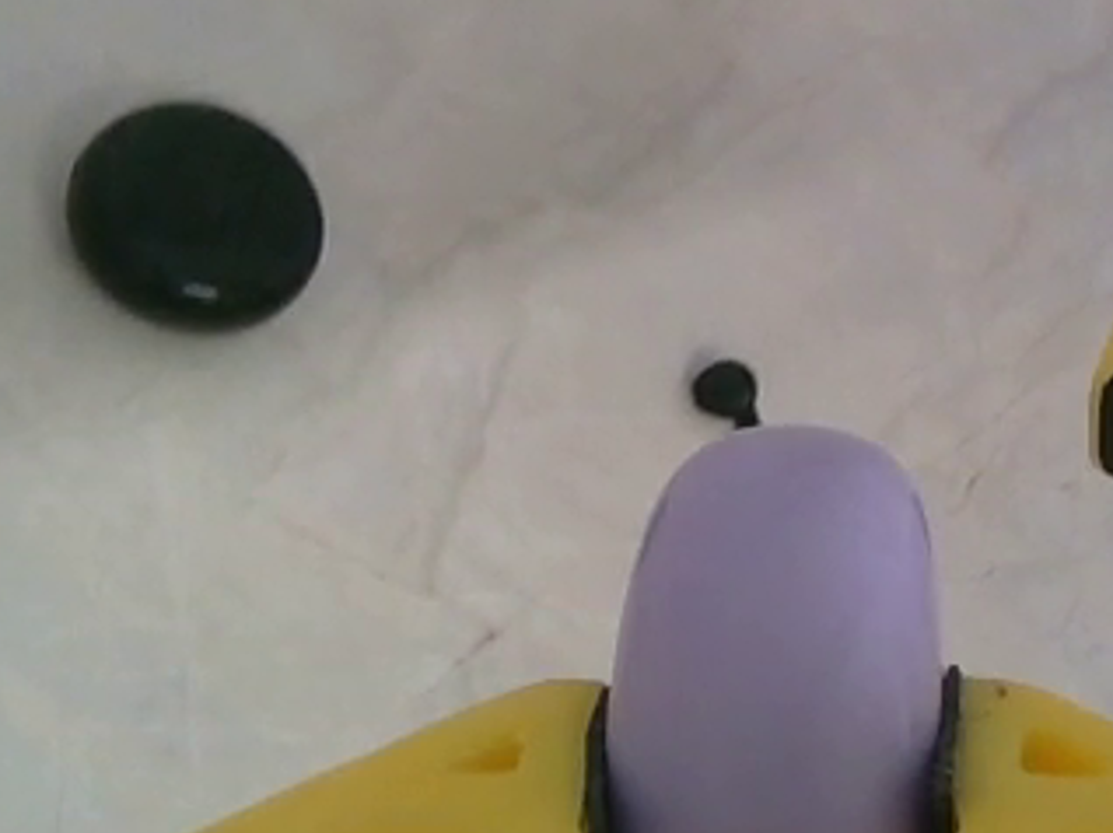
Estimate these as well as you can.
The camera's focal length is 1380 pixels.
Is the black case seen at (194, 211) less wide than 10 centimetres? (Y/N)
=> Y
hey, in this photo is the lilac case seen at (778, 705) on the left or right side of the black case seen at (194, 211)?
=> right
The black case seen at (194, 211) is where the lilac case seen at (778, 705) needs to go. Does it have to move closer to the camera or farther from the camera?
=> farther
